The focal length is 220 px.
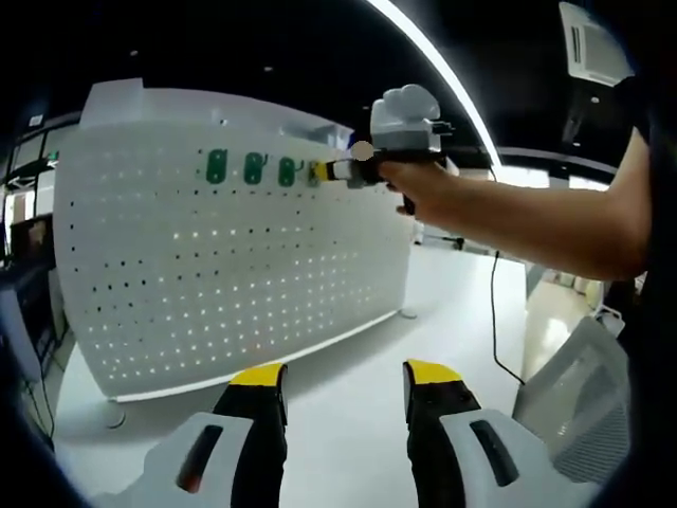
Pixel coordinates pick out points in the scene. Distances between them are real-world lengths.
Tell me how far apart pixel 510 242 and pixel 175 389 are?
0.471 metres

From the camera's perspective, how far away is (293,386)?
0.305m

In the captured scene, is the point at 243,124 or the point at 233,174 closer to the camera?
the point at 233,174

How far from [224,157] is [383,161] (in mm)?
194

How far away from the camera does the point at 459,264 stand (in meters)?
1.303

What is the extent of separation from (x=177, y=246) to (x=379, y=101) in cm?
29.0

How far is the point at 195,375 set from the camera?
25.0cm

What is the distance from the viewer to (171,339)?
224 millimetres

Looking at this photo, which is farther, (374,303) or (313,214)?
(374,303)

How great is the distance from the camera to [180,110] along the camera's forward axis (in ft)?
5.528

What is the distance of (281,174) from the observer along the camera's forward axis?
0.976 ft

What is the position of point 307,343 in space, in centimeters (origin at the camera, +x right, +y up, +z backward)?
(-6.4, -15.7, -39.5)

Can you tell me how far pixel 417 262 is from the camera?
48.99 inches

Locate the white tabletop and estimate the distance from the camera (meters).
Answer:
[349, 423], 0.240 meters

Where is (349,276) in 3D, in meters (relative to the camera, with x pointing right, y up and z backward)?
(0.015, -0.035, -0.438)

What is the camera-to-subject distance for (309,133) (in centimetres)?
299.6

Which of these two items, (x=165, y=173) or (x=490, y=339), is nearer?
(x=165, y=173)

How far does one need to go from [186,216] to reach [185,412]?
0.874 feet
